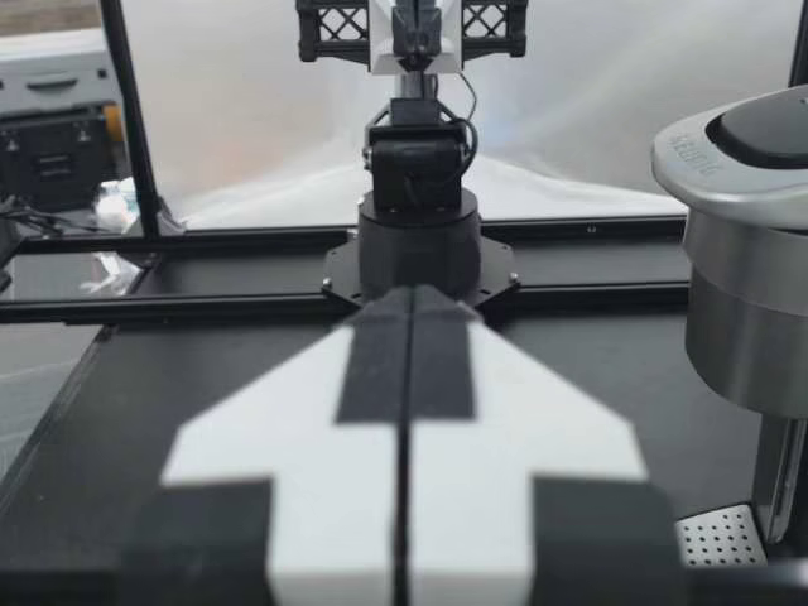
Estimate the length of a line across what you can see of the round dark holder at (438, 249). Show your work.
Actual size ≈ 18.7 cm
Edges: (337, 248), (510, 248)
Size in pixels = 510 - 337 = 173 px
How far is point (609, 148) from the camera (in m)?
0.994
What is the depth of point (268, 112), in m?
0.936
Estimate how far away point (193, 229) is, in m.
0.978
